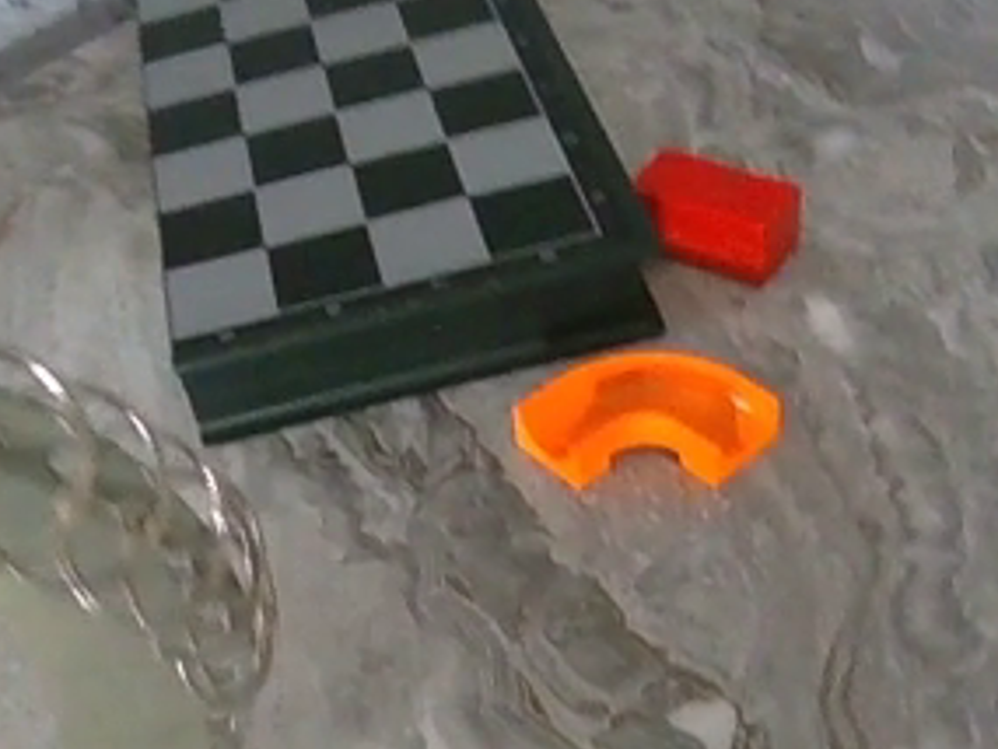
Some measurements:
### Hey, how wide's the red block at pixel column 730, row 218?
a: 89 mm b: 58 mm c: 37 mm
c

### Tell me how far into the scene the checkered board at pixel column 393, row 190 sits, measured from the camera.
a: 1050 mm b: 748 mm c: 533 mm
c

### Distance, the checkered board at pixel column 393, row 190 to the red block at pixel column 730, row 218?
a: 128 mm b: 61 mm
a

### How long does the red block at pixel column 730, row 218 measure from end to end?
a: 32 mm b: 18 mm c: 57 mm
c

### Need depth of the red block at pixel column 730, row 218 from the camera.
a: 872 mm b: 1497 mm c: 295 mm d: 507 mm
d

